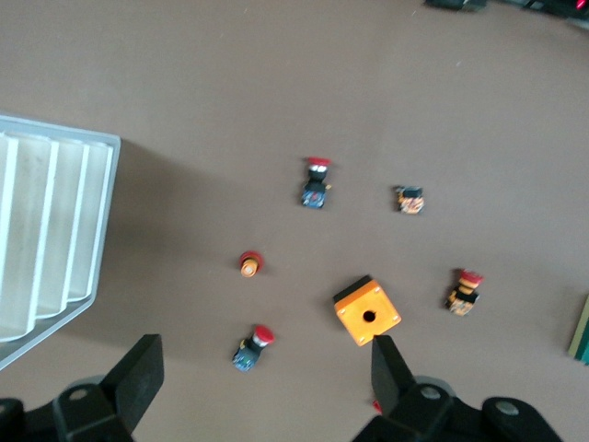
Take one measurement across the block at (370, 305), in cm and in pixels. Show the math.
Actual span ≈ 8.2 cm
Opposite edges: (343, 324), (387, 295)
Apparent span = √((387 − 343)² + (324 − 295)²) = 53 px
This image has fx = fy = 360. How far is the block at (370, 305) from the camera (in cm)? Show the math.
Depth = focal length × actual span ÷ apparent span = 360 × 8.2 ÷ 53 = 55.7 cm
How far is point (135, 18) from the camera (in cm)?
53.5
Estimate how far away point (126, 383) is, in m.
0.118
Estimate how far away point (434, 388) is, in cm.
10.8
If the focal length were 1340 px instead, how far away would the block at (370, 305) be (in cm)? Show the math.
Depth = focal length × actual span ÷ apparent span = 1340 × 8.2 ÷ 53 = 207.3 cm
